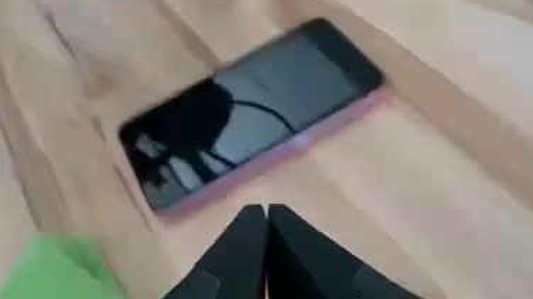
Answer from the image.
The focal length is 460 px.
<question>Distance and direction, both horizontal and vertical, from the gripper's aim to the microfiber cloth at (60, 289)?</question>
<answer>left by 86 mm / down by 79 mm</answer>
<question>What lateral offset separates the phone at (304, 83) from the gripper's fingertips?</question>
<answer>right by 36 mm</answer>
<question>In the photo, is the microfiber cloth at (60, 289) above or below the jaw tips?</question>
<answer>below</answer>
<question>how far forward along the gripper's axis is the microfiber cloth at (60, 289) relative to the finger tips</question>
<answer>80 mm</answer>
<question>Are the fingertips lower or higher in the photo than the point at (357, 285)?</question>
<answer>higher</answer>
